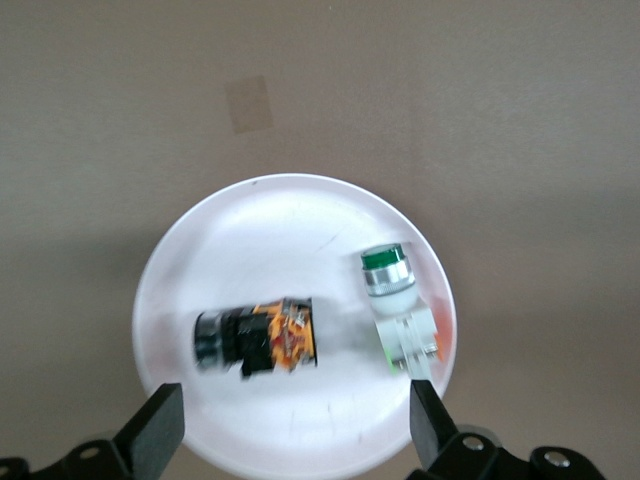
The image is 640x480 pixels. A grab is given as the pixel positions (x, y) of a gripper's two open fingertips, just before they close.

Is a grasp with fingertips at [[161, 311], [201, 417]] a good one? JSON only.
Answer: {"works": false, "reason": "misses"}

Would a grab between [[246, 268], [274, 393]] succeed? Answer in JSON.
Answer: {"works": true}

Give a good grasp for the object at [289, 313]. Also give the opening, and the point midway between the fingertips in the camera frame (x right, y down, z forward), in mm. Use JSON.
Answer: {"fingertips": [[254, 287], [267, 378]], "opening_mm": 57, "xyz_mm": [-37, 53, 232]}

